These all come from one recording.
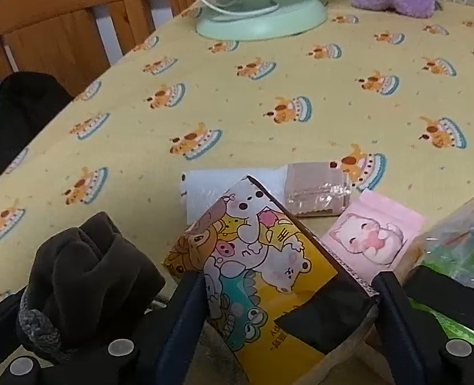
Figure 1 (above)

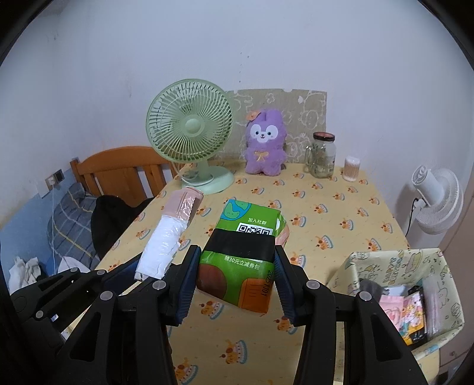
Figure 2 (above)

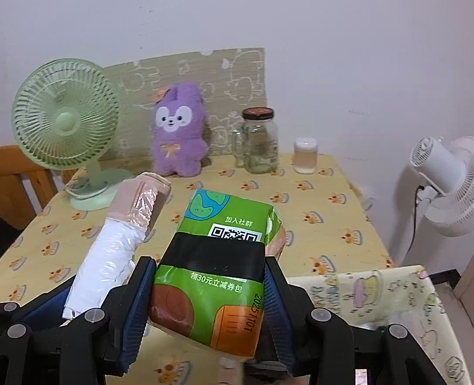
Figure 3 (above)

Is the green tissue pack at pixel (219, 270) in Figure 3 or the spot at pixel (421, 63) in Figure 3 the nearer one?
The green tissue pack at pixel (219, 270) in Figure 3
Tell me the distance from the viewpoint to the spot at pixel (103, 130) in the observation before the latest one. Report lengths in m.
Around 0.729 meters
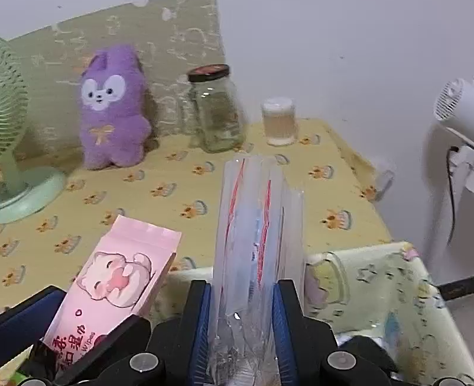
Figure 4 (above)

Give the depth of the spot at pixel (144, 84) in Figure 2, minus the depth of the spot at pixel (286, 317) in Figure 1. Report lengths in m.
0.472 meters
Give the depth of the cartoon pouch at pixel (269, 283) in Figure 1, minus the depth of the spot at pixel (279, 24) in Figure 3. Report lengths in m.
-0.443 meters
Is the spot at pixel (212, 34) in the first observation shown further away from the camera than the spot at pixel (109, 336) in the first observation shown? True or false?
True
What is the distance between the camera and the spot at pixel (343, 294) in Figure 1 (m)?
Around 0.100 meters
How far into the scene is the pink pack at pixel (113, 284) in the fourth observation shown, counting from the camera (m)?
Around 0.145 meters
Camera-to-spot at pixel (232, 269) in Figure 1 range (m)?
Around 0.114 meters
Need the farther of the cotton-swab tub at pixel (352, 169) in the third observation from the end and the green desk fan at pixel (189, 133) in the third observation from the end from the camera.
The cotton-swab tub
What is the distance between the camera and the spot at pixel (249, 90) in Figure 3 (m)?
Around 0.636 meters
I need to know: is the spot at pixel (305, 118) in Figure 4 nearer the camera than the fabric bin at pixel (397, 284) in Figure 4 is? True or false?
False
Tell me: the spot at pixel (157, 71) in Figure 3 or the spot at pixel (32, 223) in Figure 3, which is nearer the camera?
The spot at pixel (32, 223) in Figure 3
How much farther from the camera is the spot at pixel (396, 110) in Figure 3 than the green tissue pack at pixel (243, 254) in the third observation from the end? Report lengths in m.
0.541 meters
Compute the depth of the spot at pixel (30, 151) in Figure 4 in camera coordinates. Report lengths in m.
Around 0.728 meters
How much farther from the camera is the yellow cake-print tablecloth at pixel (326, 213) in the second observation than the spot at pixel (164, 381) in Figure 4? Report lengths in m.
0.326 meters
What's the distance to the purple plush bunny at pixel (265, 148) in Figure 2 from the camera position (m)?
Around 0.547 meters
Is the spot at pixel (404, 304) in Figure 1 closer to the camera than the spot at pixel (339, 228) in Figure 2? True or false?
True
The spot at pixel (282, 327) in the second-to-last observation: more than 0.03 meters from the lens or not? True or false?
True
